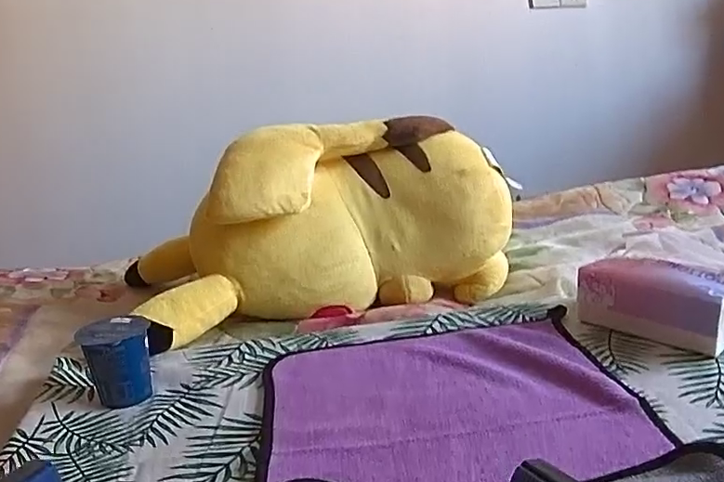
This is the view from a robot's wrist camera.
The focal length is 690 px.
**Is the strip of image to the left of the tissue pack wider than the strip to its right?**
yes

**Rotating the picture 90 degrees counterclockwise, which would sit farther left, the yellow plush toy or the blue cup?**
the yellow plush toy

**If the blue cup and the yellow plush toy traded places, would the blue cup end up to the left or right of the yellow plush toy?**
right

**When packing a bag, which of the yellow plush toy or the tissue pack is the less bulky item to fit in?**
the tissue pack

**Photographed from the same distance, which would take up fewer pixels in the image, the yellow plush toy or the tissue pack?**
the tissue pack

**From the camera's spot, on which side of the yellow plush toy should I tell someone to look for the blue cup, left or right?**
left

